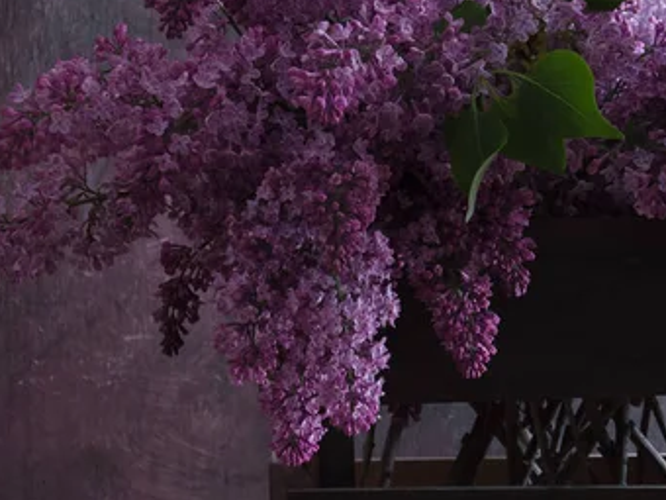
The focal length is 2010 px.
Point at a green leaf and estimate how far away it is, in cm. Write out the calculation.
Location: (551, 110)
Edges: (522, 161), (582, 59)
Apparent span = √((582 − 522)² + (161 − 59)²) = 118 px
Actual span ≈ 6.5 cm
Depth = focal length × actual span / apparent span = 2010 × 6.5 / 118 = 110.7 cm
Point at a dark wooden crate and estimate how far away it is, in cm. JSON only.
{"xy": [633, 324], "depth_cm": 119.6}
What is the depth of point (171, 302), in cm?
118.9
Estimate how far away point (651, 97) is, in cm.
117.5
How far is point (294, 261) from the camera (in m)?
1.081
